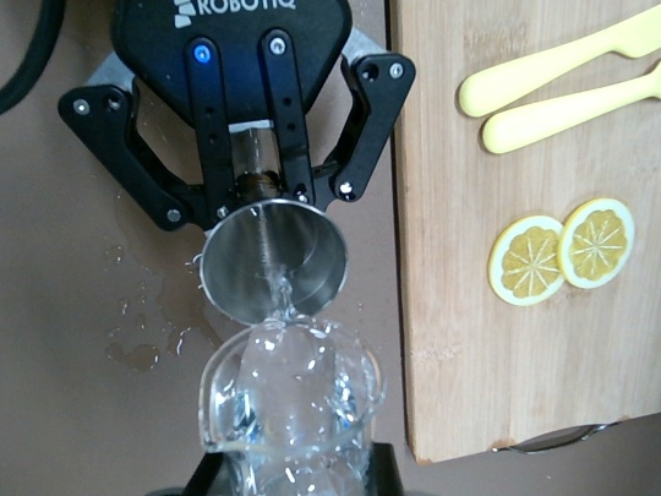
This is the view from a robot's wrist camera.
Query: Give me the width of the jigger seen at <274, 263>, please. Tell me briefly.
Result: 1.8 in wide.
